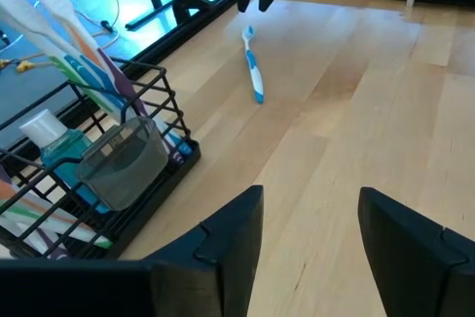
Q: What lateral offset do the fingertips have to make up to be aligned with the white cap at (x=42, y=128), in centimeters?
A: About 18.6 cm to the left.
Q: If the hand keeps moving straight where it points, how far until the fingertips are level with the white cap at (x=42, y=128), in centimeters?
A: 12.1 cm forward.
